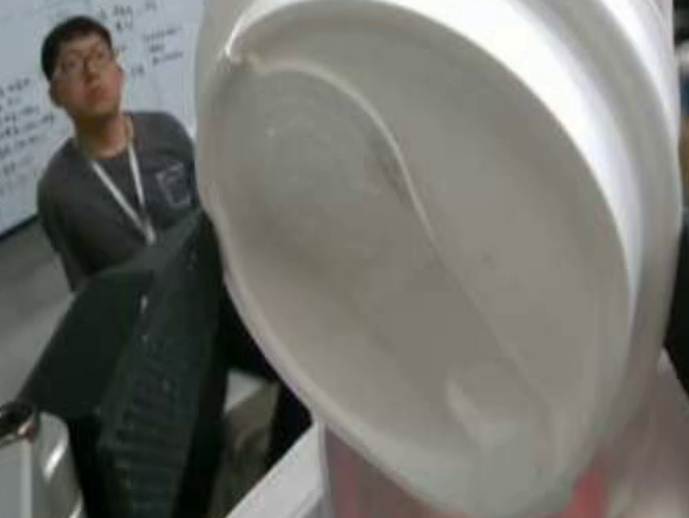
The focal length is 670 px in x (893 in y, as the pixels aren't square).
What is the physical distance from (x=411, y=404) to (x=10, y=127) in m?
2.358

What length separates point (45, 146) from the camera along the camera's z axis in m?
2.283

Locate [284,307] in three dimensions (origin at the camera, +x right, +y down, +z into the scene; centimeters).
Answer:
(-1.3, 0.8, 14.7)

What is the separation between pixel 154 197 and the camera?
181.6 cm

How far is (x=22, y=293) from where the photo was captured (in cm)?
246.1

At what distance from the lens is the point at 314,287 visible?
0.471ft

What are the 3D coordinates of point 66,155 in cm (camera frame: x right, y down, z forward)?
(-73.5, -20.7, 177.2)

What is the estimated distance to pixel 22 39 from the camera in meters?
2.183

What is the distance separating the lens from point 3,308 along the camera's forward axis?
2.416 m

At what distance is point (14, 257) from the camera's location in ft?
7.952

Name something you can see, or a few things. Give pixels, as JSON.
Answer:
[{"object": "white-lidded clear plastic cup", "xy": [446, 143]}]

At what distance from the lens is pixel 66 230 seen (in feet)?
5.782
